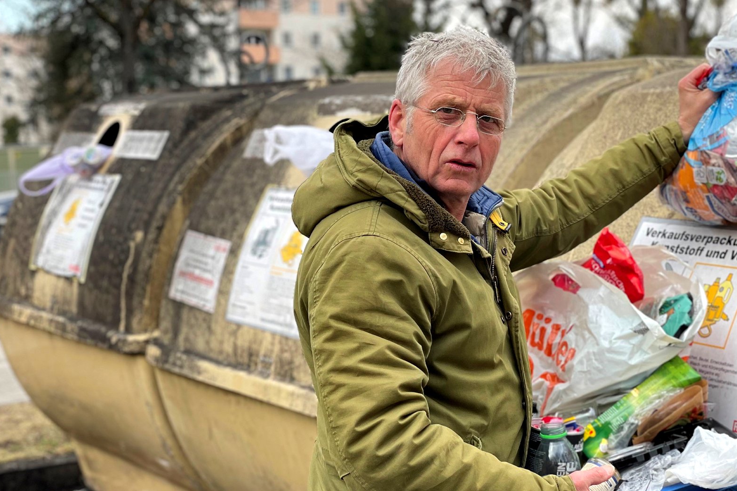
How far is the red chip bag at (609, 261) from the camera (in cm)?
229.9
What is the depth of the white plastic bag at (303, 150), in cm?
340.2
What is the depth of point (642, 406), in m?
2.152
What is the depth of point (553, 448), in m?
1.989
